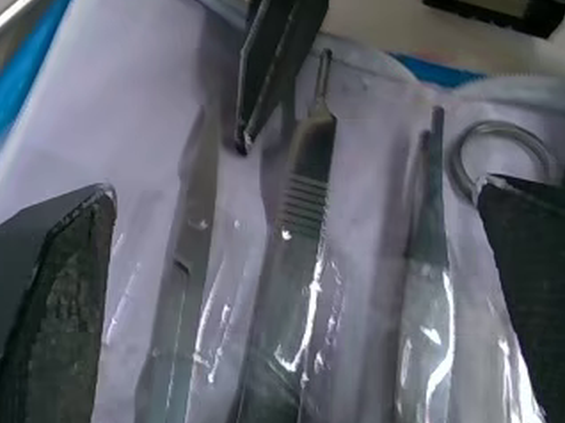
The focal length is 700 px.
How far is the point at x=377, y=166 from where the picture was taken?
approximately 15.3 cm
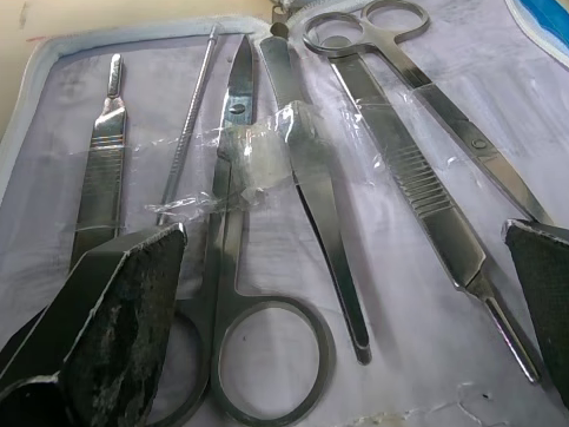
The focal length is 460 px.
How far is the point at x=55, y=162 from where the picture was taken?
approximately 12.5 cm
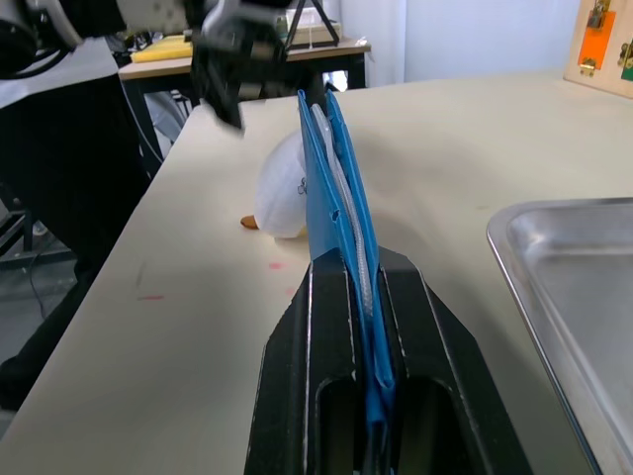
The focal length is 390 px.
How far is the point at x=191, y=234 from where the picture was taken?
approximately 30.5 cm
